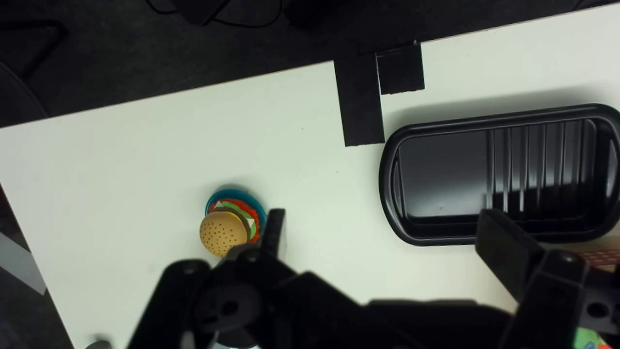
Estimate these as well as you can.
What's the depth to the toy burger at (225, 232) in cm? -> 46.2
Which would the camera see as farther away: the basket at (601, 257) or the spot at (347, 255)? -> spot at (347, 255)
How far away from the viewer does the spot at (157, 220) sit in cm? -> 56.9
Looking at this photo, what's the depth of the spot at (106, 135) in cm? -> 54.2
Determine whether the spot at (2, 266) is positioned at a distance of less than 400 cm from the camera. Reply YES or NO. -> YES
